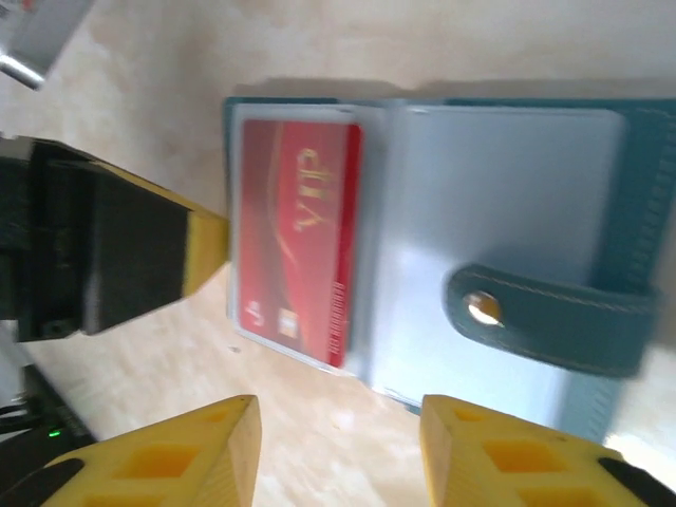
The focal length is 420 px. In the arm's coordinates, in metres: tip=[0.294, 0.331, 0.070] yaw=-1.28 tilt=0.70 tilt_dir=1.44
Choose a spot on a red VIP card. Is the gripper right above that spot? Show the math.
Red VIP card: pixel (299, 169)
Going straight down, the gripper lands at: (432, 347)
Gap right in the image ~ -0.050 m
Gap up in the image ~ 0.056 m
Image right, in the arm's axes = (cos(yaw), sin(yaw)) = (cos(-1.28), sin(-1.28)) = (0.287, -0.958)
Image up, in the arm's axes = (-sin(yaw), cos(yaw)) = (0.958, 0.287)
Move = gap right * image right + gap up * image up = -0.050 * (0.287, -0.958) + 0.056 * (0.958, 0.287) = (0.039, 0.064) m
Target = tip + move = (0.294, 0.331) + (0.039, 0.064) = (0.333, 0.395) m
Distance to move = sqrt(0.039**2 + 0.064**2) = 0.075 m
Lined up (within 0.02 m)? 0.075 >= 0.02, so no
